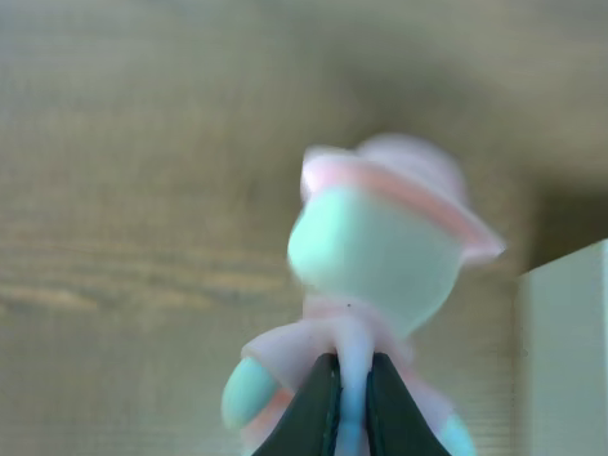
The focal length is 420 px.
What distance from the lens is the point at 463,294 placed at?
10.04 inches

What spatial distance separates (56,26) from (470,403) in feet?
1.34

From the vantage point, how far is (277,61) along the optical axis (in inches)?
12.46

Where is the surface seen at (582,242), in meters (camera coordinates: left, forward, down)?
(-0.182, 0.254, 0.010)

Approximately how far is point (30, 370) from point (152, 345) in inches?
3.00

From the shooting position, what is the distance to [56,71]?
0.34 meters

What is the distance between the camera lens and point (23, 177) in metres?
0.31

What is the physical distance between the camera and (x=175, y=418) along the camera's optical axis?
0.839 ft

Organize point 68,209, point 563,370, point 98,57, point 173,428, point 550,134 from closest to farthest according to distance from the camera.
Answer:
point 563,370, point 173,428, point 550,134, point 68,209, point 98,57

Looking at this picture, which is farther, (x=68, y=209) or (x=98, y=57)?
(x=98, y=57)

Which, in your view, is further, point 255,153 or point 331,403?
point 255,153

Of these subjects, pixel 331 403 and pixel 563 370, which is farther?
pixel 563 370

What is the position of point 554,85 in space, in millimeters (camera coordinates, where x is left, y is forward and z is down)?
(-183, 286, -104)

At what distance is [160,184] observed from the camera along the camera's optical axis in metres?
0.30

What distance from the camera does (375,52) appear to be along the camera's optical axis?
30.9cm

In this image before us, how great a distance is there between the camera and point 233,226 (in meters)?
0.28

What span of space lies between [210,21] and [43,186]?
0.17 m

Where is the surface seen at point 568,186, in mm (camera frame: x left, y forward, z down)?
(-179, 265, -28)

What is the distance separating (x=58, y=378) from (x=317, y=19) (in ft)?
1.00

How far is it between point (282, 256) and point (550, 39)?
0.846 feet

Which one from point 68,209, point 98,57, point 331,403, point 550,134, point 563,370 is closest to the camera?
point 331,403

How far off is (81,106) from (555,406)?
1.201 ft

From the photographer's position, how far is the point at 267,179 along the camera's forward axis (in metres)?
0.29
